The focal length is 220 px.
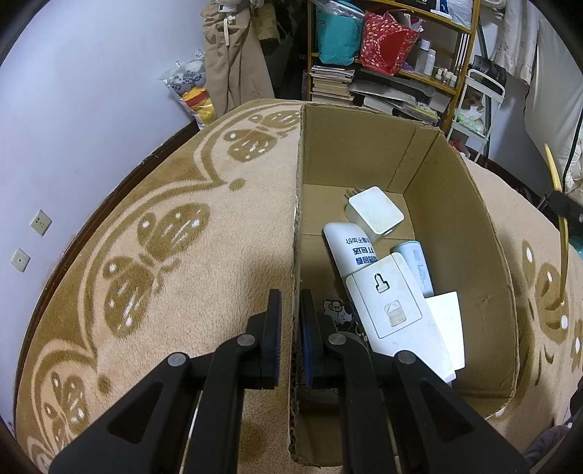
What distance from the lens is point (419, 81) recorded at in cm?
66.9

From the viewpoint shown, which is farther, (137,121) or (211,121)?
(211,121)

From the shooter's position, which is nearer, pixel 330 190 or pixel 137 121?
pixel 330 190

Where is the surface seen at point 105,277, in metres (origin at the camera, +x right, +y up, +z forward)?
(-0.237, -0.051, 0.216)

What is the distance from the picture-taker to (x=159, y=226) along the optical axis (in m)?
0.257

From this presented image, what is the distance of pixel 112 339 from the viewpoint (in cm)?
17.6

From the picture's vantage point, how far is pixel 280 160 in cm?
30.7

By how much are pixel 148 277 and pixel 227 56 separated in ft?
3.101

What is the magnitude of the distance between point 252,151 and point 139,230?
203mm

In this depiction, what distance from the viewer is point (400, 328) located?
12.7 centimetres

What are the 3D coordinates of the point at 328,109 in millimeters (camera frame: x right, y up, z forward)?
(35, 112, 170)

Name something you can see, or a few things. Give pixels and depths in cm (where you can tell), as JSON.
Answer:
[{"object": "open cardboard box", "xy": [364, 153], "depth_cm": 20.9}, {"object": "white square case", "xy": [377, 213], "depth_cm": 20.9}, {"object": "blanket", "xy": [164, 237], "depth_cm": 24.7}, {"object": "white tube", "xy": [349, 251], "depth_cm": 18.3}, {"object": "lilac wall", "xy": [91, 91]}, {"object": "pale blue tube", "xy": [415, 265], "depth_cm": 17.7}]

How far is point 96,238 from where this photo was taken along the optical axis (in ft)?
0.822

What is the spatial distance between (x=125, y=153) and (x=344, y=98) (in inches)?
41.06

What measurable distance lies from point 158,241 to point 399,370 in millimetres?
273

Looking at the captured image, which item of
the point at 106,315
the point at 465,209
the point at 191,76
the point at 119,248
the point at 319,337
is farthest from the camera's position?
the point at 191,76

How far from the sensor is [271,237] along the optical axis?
236mm

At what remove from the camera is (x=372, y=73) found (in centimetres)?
74.7
